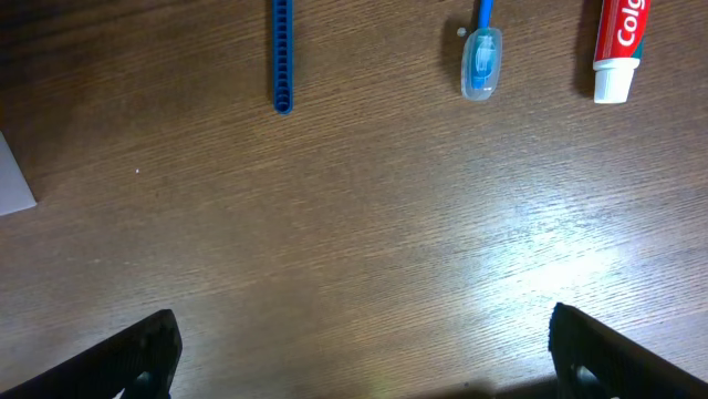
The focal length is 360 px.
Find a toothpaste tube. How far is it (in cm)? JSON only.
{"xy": [620, 44], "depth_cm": 20.0}
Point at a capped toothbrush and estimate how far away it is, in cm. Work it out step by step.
Position in the image: (480, 55)
Edge pixels: (463, 49), (501, 51)
Size in pixels = √((501 - 463)² + (51 - 49)²) = 38 px
Actual size ≈ 2.1 cm
Distance = focal length × actual size / size in pixels = 360 × 2.1 / 38 = 19.9 cm
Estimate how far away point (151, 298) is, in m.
0.252
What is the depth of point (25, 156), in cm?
23.1
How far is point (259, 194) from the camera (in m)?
0.237
